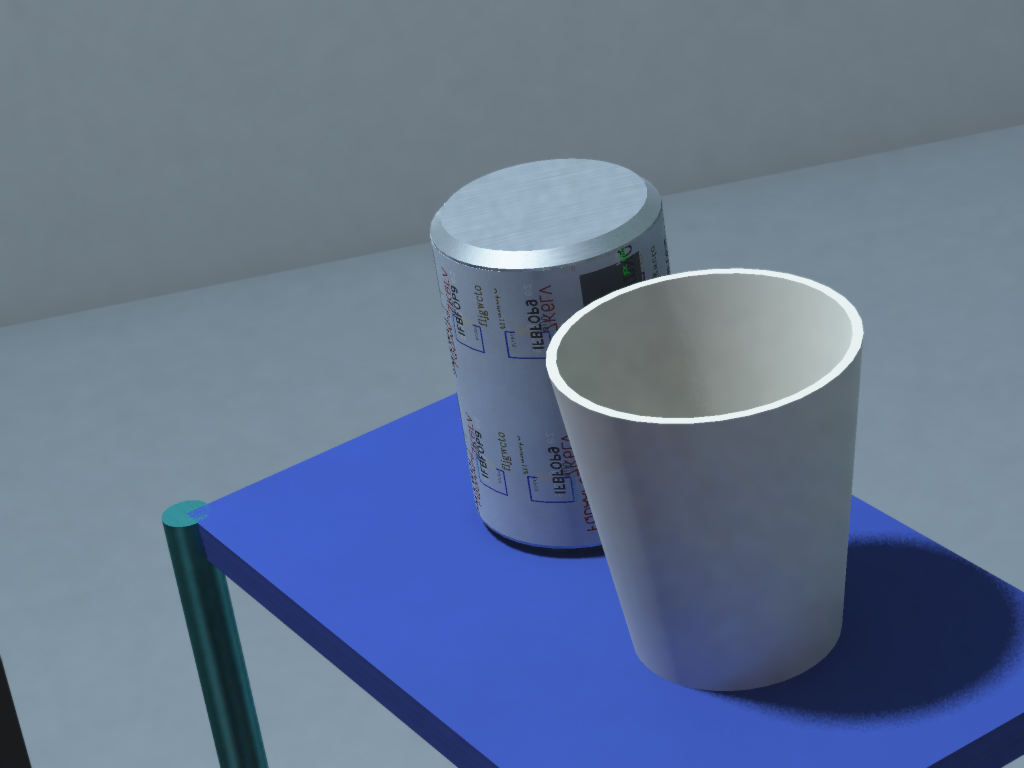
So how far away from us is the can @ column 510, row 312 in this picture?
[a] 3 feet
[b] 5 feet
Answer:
a
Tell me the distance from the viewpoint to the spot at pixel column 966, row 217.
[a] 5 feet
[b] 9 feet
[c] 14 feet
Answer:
c
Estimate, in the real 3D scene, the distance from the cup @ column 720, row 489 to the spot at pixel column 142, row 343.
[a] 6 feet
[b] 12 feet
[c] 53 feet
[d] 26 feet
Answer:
b
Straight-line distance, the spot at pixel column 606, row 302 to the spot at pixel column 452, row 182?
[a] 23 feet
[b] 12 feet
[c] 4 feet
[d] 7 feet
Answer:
b
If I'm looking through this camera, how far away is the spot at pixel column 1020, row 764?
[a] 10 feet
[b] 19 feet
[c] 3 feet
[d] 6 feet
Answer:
a
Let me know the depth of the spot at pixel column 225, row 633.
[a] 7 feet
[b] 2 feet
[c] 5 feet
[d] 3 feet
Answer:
d
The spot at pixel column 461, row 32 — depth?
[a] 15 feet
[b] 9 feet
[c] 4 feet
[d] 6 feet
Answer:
a
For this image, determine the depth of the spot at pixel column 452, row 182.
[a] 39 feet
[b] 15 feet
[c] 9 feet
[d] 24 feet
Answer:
b
